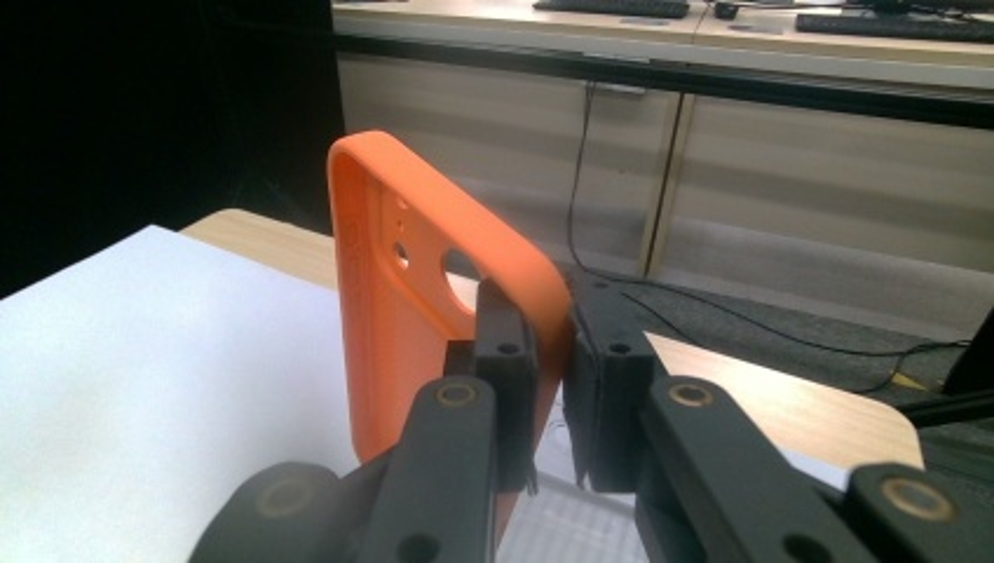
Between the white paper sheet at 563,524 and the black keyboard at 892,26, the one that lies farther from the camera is the black keyboard.
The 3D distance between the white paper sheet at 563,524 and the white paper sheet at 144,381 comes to 13.9 inches.
